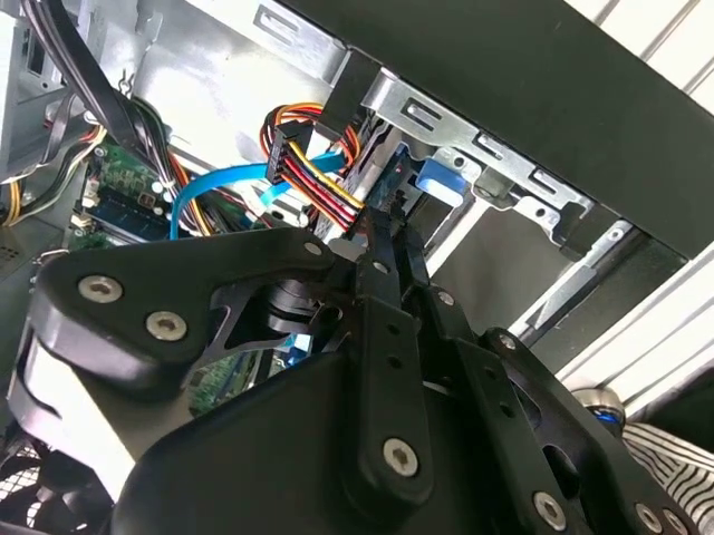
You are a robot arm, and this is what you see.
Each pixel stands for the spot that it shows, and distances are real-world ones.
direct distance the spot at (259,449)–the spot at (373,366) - 2.4 centimetres
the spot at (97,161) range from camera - 30.0 centimetres
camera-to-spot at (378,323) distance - 9.0 centimetres
